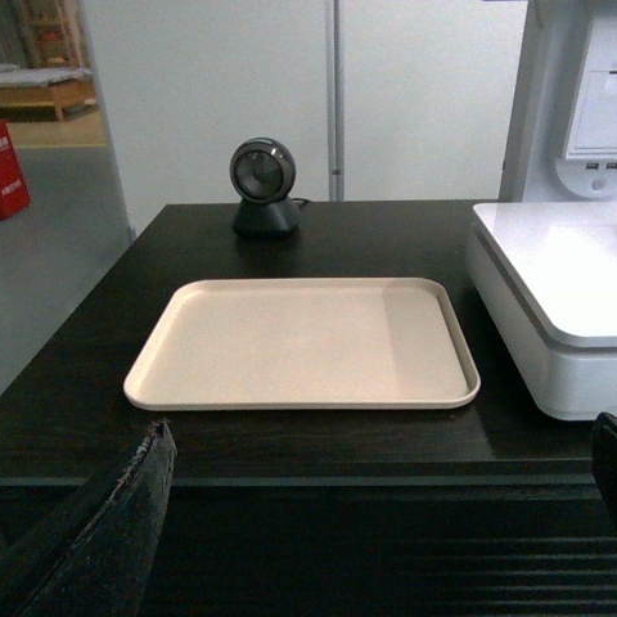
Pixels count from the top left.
you're the gripper. is the beige tray less than 20 cm from your fingertips? Write 1 for yes and 0 for no. 0
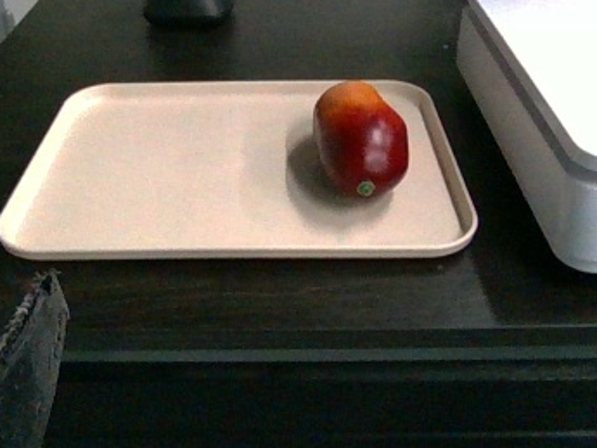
you're the gripper. is the beige tray less than 70 cm from your fingertips? Write 1 for yes and 0 for no. 1
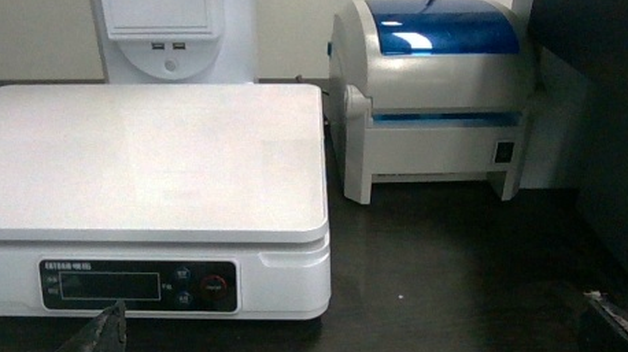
you're the gripper. is the blue lid less than 85 cm from your fingertips? Write 1 for yes and 0 for no. 1
